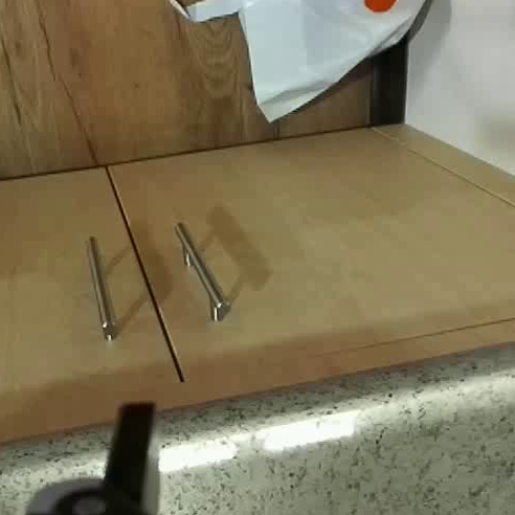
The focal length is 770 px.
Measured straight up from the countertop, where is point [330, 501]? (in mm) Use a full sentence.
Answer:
Relative to the countertop, the height of point [330, 501] is 0mm.
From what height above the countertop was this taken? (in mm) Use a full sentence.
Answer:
The lens's height over the countertop is 380mm.
